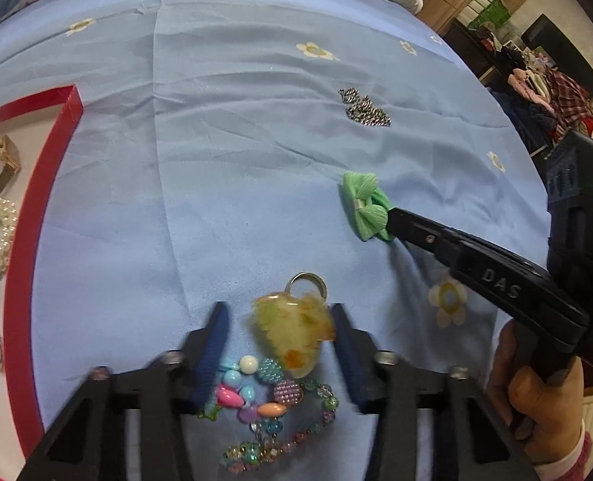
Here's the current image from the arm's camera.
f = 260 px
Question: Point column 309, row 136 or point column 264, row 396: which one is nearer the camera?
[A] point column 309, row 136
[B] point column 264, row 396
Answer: B

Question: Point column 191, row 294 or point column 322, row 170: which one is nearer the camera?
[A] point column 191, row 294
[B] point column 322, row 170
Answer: A

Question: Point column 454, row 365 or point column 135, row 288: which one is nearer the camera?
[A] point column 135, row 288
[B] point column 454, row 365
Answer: A

